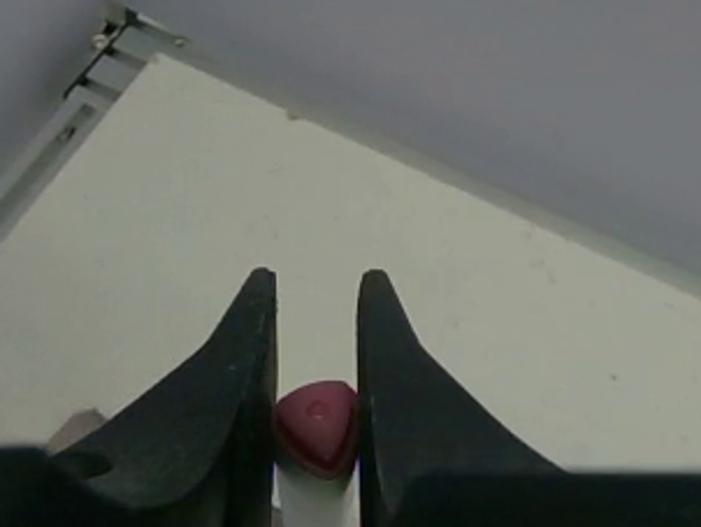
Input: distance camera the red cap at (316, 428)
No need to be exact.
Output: 12 centimetres
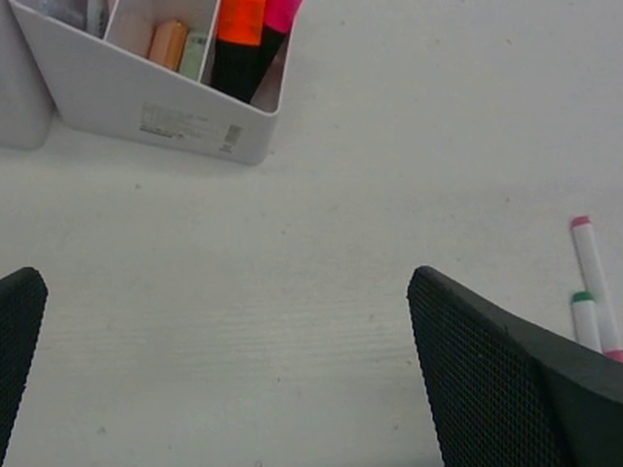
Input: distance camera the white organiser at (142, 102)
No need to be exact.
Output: 35 centimetres
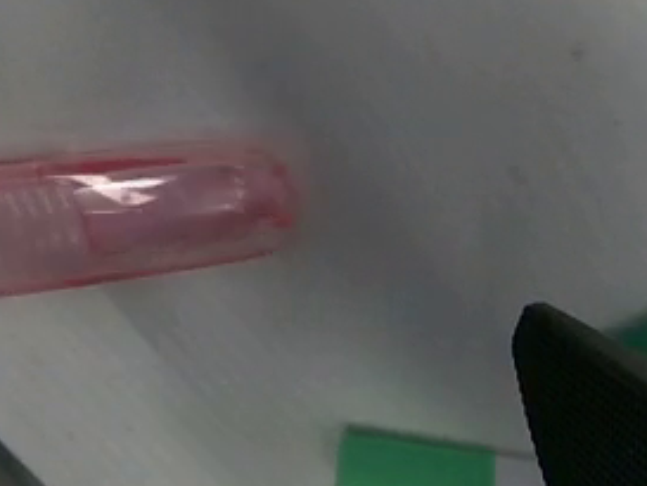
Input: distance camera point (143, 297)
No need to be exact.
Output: 18 centimetres
